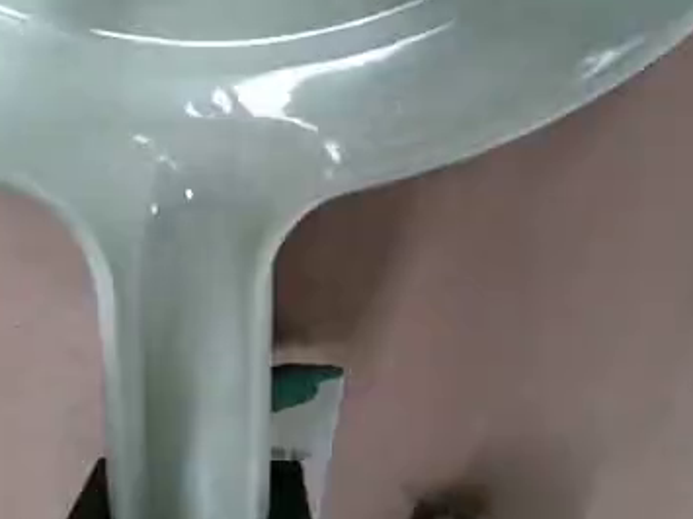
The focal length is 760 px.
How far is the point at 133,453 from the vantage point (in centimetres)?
13.0

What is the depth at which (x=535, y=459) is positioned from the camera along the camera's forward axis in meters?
0.232

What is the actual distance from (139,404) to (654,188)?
5.41 inches

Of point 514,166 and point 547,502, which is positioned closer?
point 514,166

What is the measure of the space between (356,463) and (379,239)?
73mm

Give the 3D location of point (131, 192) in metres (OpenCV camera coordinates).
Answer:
(-0.041, -0.013, 0.140)

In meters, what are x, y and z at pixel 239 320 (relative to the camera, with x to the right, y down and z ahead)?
(-0.019, 0.011, 0.135)

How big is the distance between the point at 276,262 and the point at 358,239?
0.022 m

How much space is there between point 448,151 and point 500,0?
42 millimetres

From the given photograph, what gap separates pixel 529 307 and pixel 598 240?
2.4 cm

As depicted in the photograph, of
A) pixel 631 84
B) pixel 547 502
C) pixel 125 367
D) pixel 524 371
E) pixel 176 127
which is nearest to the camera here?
pixel 125 367

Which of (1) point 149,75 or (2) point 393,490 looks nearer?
(1) point 149,75

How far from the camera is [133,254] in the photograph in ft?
0.435

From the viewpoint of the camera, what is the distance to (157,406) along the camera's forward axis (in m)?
0.134

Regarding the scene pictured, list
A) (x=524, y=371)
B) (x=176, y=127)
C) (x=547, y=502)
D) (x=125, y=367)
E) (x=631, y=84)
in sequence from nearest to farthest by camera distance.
(x=125, y=367) < (x=176, y=127) < (x=631, y=84) < (x=524, y=371) < (x=547, y=502)

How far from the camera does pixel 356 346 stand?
21.1 centimetres

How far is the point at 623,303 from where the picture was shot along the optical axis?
0.211 m

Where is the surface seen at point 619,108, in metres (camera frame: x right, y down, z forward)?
(0.064, -0.036, 0.188)

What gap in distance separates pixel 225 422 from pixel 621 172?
0.118 meters

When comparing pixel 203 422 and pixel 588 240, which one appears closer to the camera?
pixel 203 422

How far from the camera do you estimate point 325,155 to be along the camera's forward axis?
14.6 cm

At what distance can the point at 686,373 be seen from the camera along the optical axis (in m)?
0.223

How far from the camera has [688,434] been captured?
0.760 feet
